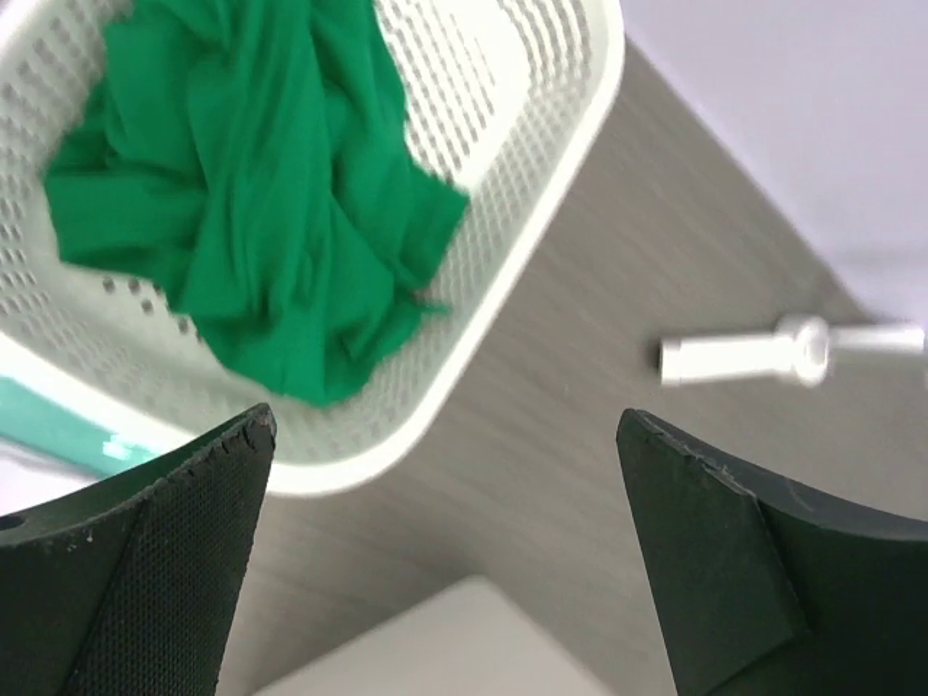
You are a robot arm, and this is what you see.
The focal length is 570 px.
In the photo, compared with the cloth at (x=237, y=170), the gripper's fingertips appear lower.
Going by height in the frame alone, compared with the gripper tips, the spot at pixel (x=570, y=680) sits lower.
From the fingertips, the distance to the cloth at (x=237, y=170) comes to 19 centimeters.
